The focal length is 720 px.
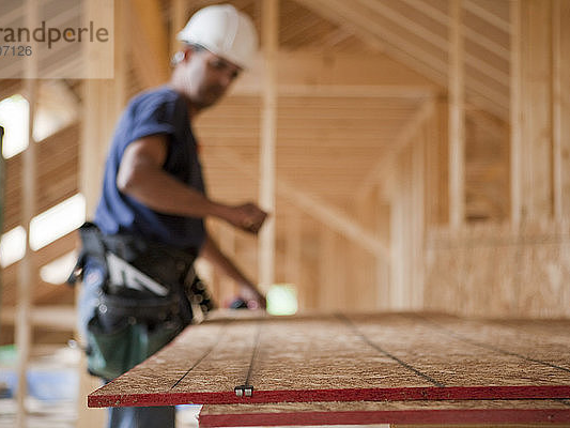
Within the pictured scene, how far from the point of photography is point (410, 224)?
327 inches

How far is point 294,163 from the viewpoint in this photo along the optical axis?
946 centimetres

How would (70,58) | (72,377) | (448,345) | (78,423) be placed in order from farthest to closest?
(72,377)
(70,58)
(78,423)
(448,345)

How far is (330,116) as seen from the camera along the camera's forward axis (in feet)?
25.6

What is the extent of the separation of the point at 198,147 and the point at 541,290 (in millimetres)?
1748

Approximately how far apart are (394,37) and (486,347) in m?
5.05

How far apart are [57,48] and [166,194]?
317 cm

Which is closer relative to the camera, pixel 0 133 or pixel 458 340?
pixel 458 340

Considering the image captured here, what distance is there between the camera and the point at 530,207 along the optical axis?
371 centimetres

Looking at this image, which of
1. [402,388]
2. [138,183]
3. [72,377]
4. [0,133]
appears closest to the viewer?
[402,388]

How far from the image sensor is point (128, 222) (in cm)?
226

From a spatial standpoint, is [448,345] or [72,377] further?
[72,377]

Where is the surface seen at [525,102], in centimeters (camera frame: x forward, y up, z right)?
(378, 58, 125)

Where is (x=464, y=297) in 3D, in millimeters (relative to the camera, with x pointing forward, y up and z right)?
(3738, -432, 925)

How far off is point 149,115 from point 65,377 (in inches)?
211

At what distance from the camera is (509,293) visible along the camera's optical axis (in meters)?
3.48

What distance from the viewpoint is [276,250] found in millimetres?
14288

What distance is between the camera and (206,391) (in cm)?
105

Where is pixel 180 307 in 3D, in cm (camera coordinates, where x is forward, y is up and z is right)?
(239, -31, -35)

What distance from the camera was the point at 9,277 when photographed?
9538mm

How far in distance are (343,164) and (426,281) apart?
567cm

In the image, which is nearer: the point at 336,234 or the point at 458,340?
the point at 458,340

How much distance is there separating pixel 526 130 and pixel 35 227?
946 centimetres
